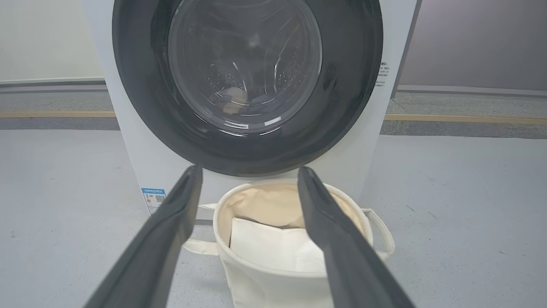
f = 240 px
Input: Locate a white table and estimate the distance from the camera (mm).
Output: no white table in view
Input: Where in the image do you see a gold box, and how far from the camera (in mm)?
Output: gold box not found
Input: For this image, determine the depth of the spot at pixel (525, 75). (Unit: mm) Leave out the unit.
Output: 1309
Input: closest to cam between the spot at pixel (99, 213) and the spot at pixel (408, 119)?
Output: spot at pixel (99, 213)
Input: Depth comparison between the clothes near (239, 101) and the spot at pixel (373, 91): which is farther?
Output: clothes near (239, 101)
